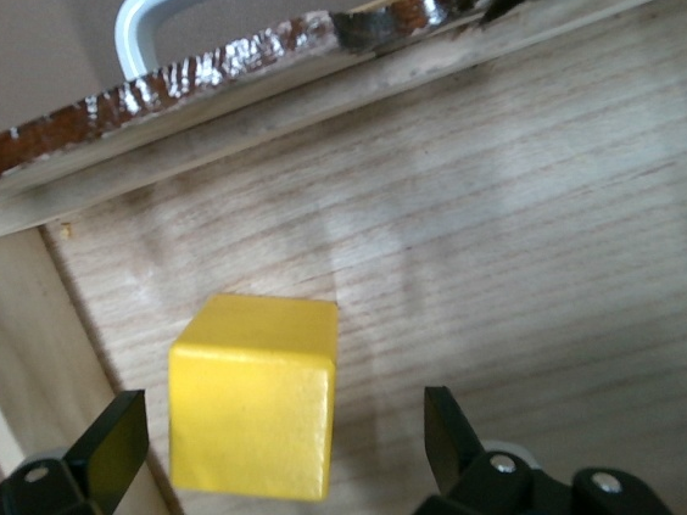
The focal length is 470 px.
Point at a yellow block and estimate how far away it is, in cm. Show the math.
Position in the image: (253, 359)
Edge pixels: (169, 391), (332, 401)
Span in the image = sqrt((332 - 169)^2 + (401 - 391)^2) = 163 px
Actual span ≈ 4.7 cm
Distance from the camera = focal length * actual span / span in the image = 470 * 4.7 / 163 = 13.6 cm
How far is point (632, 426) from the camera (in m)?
0.19
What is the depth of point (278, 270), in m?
0.18
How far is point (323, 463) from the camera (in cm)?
13.8
